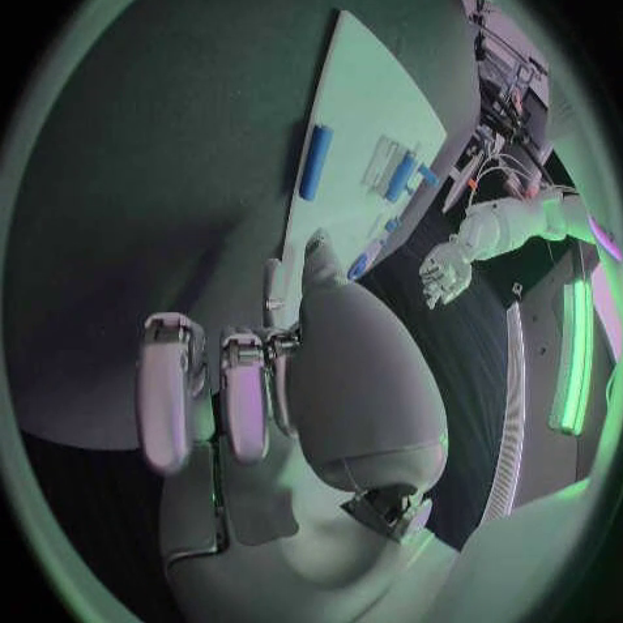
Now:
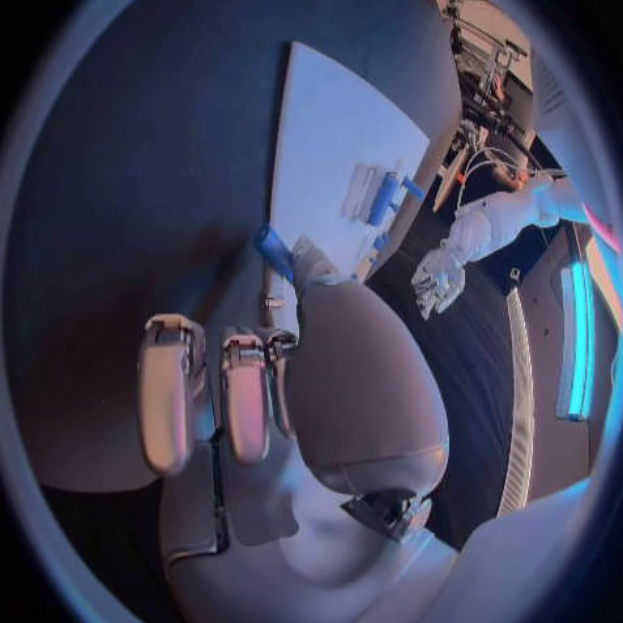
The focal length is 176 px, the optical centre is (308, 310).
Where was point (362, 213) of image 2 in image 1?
[381, 186]
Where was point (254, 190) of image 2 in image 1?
[289, 131]
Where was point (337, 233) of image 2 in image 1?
[355, 202]
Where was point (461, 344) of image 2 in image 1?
[460, 347]
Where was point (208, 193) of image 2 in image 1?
[248, 121]
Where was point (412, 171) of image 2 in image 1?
[429, 159]
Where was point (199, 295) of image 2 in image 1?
[220, 229]
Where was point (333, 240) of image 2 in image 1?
[351, 209]
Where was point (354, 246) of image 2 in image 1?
[368, 222]
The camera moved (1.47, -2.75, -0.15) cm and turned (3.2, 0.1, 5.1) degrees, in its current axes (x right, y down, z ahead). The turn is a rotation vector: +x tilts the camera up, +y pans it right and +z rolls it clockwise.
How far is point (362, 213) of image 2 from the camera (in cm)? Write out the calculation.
Same point in image 1: (381, 186)
Lens distortion: too large to triangulate
Estimated depth: about 20.8 cm
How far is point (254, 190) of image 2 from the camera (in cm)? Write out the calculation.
Same point in image 1: (289, 131)
Lens distortion: too large to triangulate
Estimated depth: about 10.5 cm
